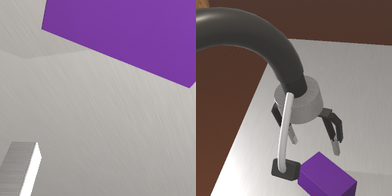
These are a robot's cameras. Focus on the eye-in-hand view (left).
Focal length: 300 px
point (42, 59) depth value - 14.2 in
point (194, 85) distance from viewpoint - 13.0 in
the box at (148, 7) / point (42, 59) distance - 7.9 in
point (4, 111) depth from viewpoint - 19.0 in
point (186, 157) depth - 18.1 in
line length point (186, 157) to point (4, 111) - 11.5 in
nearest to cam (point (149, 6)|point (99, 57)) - point (149, 6)
